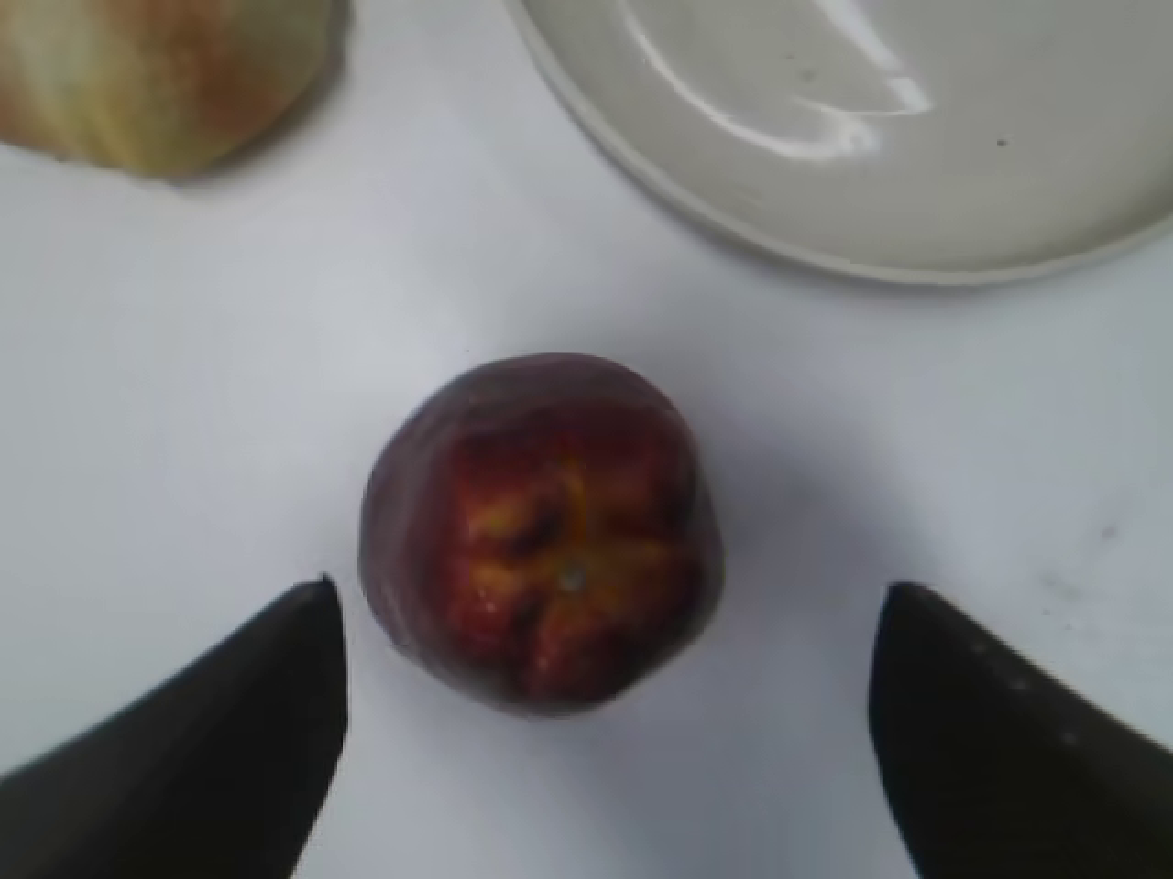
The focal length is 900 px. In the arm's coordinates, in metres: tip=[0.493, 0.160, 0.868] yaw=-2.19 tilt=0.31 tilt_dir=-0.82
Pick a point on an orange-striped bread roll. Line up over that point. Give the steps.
Orange-striped bread roll: at (165, 81)
Spot straight below the gripper: (596, 618)
Gap right in the image ≈ -0.076 m
Gap up in the image ≈ 0.087 m
Image right, in the arm's axes = (cos(yaw), sin(yaw)) = (cos(-2.19), sin(-2.19)) = (-0.580, -0.814)
Image up, in the arm's axes = (-sin(yaw), cos(yaw)) = (0.814, -0.580)
Move = gap right × image right + gap up × image up = -0.076 × (-0.580, -0.814) + 0.087 × (0.814, -0.580) = (0.115, 0.011) m
New position = tip + move = (0.493, 0.160) + (0.115, 0.011) = (0.608, 0.171) m
Length of the move = √(0.115² + 0.011²) = 0.116 m
Already lined up (within 0.02 m)? 0.116 ≥ 0.02, so no
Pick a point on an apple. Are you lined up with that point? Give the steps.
Apple: at (539, 530)
Spot straight below the gripper: (596, 618)
Gap right in the image ≈ -0.009 m
Gap up in the image ≈ 0.012 m
Image right, in the arm's axes = (cos(yaw), sin(yaw)) = (cos(-2.19), sin(-2.19)) = (-0.580, -0.814)
Image up, in the arm's axes = (-sin(yaw), cos(yaw)) = (0.814, -0.580)
Move = gap right × image right + gap up × image up = -0.009 × (-0.580, -0.814) + 0.012 × (0.814, -0.580) = (0.015, 0.000) m
New position = tip + move = (0.493, 0.160) + (0.015, 0.000) = (0.508, 0.160) m
Length of the move = √(0.015² + 0.000²) = 0.015 m
Lined up (within 0.02 m)? 0.015 < 0.02, so yes
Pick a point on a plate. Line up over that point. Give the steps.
Plate: at (882, 237)
Spot straight below the gripper: (596, 618)
Gap right in the image ≈ 0.068 m
Gap up in the image ≈ 0.065 m
Image right, in the arm's axes = (cos(yaw), sin(yaw)) = (cos(-2.19), sin(-2.19)) = (-0.580, -0.814)
Image up, in the arm's axes = (-sin(yaw), cos(yaw)) = (0.814, -0.580)
Move = gap right × image right + gap up × image up = 0.068 × (-0.580, -0.814) + 0.065 × (0.814, -0.580) = (0.013, -0.093) m
New position = tip + move = (0.493, 0.160) + (0.013, -0.093) = (0.506, 0.067) m
Length of the move = √(0.013² + (-0.093)²) = 0.094 m
Already lined up (within 0.02 m)? 0.094 ≥ 0.02, so no
